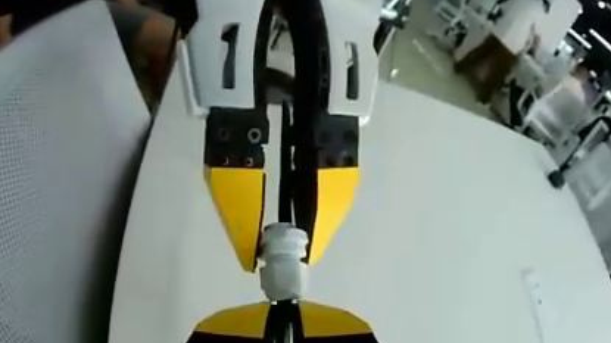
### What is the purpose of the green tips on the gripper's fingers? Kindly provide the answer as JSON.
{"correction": "The gripper's finger tips are not green; they are yellow."}

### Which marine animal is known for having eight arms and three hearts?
The octopus.

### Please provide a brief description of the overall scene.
A gripper with black, white and yellow parts is positioned above a broad white surface. Behind it is an indoor room with chairs and other furniture, appearing somewhat blurred. A grey, dotted surface is visible along the left side.

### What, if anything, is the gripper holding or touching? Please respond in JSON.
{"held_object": "a small white ridged fitting"}

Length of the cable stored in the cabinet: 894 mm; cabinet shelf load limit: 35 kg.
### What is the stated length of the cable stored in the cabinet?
The stated length of the cable is 894 mm.

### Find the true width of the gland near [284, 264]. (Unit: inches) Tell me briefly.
Roughly 0.8 inches.

